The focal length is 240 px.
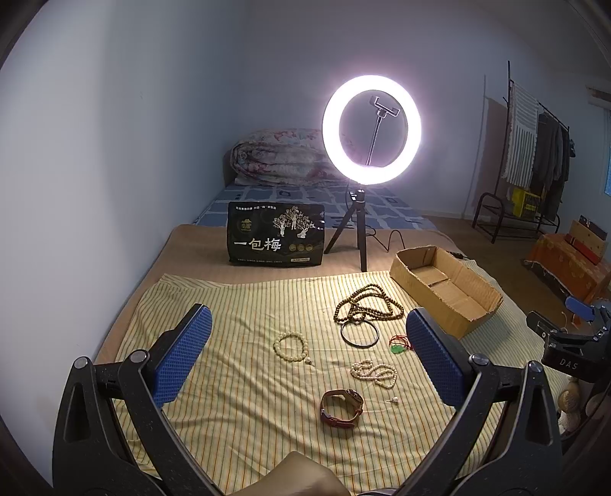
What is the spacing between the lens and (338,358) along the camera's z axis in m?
0.344

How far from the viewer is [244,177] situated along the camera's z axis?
124.9 centimetres

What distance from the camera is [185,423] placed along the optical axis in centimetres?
21.1

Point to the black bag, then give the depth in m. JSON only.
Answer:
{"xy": [276, 239], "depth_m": 0.555}

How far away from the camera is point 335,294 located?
489mm

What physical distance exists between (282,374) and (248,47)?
6.237 feet

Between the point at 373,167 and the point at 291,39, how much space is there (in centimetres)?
151.0

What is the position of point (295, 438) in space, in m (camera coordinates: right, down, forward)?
(-0.014, 0.251, 0.220)

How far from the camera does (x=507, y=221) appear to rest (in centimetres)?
188.5

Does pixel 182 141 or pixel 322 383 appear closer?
pixel 322 383

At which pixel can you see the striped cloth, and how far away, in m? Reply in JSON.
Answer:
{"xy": [237, 382], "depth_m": 0.290}

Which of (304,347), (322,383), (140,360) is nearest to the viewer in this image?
(140,360)

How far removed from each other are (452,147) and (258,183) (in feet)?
5.684

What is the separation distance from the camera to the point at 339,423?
0.763 feet

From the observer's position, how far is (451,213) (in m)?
2.028

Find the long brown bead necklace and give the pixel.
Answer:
(369, 305)

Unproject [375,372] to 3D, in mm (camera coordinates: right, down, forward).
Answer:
(109, 208, 317)

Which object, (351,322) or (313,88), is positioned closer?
(351,322)

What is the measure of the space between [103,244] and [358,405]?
20.27 inches

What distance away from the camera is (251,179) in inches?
49.67
